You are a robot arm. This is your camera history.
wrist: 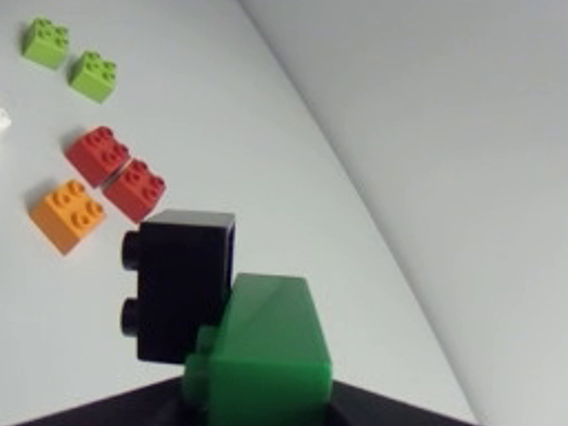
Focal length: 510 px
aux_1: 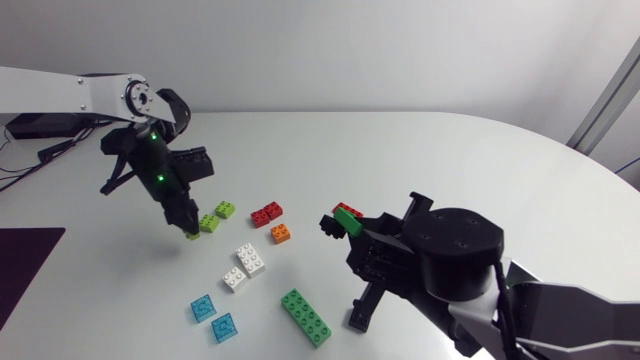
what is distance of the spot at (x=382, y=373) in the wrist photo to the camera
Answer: 0.497 meters
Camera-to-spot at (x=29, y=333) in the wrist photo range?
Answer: 0.219 meters
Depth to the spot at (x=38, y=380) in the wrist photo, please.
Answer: 0.208 meters
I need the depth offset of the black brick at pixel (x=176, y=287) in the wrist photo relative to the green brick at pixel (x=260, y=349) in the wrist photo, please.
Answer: 0.025 meters
